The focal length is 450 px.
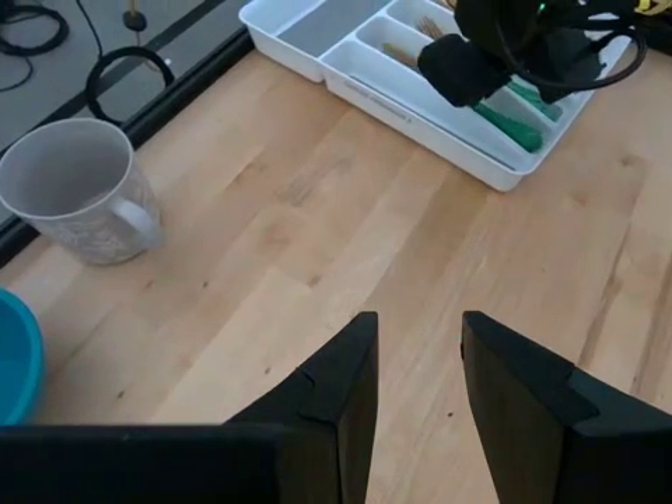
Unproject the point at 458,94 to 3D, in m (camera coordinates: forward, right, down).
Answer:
(0.383, 0.106, -0.136)

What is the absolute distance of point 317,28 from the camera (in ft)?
1.953

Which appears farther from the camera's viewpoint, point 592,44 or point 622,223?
point 622,223

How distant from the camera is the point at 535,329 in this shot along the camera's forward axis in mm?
391

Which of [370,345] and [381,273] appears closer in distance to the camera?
[370,345]

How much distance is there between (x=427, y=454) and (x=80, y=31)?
2224 mm

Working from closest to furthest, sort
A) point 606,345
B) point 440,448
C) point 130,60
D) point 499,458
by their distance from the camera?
point 499,458
point 440,448
point 606,345
point 130,60

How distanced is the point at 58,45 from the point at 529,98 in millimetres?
2028

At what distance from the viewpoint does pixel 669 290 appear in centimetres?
40.4

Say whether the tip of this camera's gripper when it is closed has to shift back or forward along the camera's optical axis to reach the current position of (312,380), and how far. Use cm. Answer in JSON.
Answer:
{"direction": "back", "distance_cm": 3.7}

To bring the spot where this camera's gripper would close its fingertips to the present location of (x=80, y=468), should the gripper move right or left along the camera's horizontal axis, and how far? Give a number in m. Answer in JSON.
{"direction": "left", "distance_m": 0.040}

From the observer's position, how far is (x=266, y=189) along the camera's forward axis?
475mm

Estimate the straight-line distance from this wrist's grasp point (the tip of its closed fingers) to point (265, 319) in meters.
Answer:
0.312

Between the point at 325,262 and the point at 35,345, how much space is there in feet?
0.753

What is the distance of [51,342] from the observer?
404 millimetres

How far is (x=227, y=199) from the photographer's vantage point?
47.1cm

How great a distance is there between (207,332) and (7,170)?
0.205 metres

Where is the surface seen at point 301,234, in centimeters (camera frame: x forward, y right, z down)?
(44.7, -3.2, -1.7)

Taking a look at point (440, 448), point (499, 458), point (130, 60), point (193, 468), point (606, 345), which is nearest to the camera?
point (193, 468)

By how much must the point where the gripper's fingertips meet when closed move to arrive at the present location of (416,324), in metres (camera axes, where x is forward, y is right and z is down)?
(0.290, 0.052, 0.044)

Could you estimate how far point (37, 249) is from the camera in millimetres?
449

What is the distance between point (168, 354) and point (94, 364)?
0.198 ft

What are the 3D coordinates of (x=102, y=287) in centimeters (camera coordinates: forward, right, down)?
(42.7, -20.9, 3.2)

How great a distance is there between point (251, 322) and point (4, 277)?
0.231 m

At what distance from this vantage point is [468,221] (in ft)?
1.471

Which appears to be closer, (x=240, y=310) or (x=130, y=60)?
(x=240, y=310)

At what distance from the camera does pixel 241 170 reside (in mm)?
488
